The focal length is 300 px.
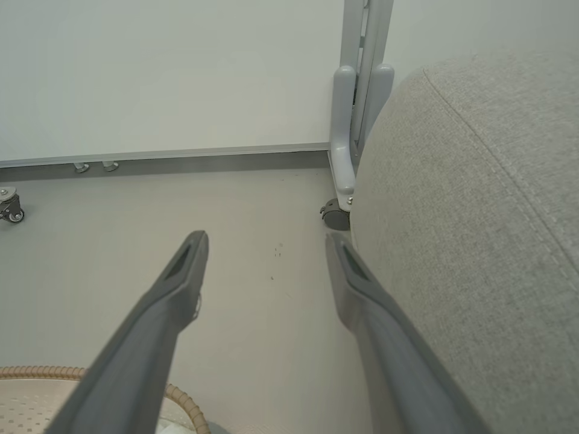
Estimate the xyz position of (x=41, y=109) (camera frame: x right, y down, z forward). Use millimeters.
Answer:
(-563, -250, 618)

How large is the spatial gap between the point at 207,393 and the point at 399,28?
2.232 feet

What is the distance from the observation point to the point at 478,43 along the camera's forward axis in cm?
57.0

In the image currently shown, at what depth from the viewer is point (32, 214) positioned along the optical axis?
672 millimetres

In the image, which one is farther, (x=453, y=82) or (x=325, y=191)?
(x=325, y=191)

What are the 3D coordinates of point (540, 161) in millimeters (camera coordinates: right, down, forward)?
(142, -31, 179)

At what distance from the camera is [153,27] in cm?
53.1

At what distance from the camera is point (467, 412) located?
0.054m

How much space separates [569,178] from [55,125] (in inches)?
34.33

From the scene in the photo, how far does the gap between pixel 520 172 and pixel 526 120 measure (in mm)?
47

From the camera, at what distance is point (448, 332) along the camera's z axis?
0.579ft

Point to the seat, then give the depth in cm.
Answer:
(502, 210), 17.6 cm

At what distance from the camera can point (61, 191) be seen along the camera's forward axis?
2.420 feet

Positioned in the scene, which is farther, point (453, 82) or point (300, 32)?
point (300, 32)

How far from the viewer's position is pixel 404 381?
6.0 centimetres

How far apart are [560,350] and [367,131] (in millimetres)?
592

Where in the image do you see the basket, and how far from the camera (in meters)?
[20,373], 0.256 meters

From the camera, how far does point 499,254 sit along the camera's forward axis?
6.49 inches

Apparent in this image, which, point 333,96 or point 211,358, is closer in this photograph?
point 211,358
